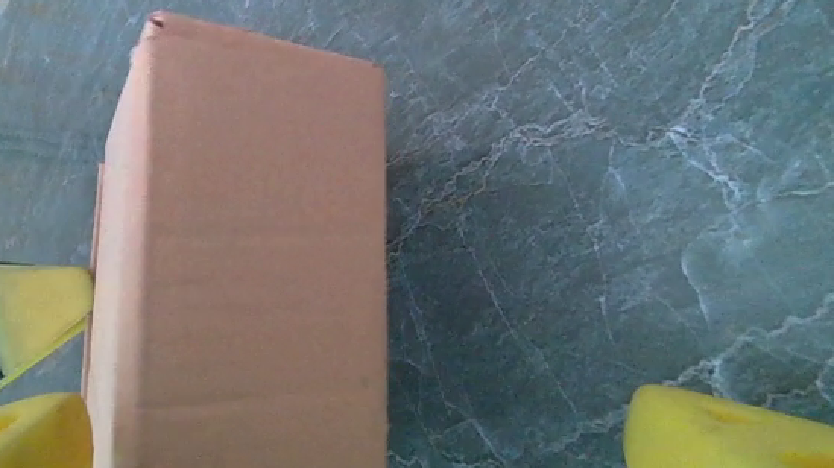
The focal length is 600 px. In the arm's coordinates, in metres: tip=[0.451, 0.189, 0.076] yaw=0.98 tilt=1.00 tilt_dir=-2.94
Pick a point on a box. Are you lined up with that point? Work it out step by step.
Box: pixel (237, 356)
Going straight down, the gripper lands at: (356, 416)
Offset right in the image ≈ -0.001 m
Offset up in the image ≈ 0.010 m
Image right, in the arm's axes = (cos(yaw), sin(yaw)) = (cos(0.98), sin(0.98)) = (0.557, 0.830)
Image up, in the arm's axes = (-sin(yaw), cos(yaw)) = (-0.830, 0.557)
Move = offset right · image right + offset up · image up = -0.001 · (0.557, 0.830) + 0.010 · (-0.830, 0.557) = (-0.009, 0.005) m
New position = tip + move = (0.451, 0.189) + (-0.009, 0.005) = (0.442, 0.194) m
Length of the move = √((-0.009)² + 0.005²) = 0.010 m
Lined up (within 0.02 m)? 0.010 < 0.02, so yes
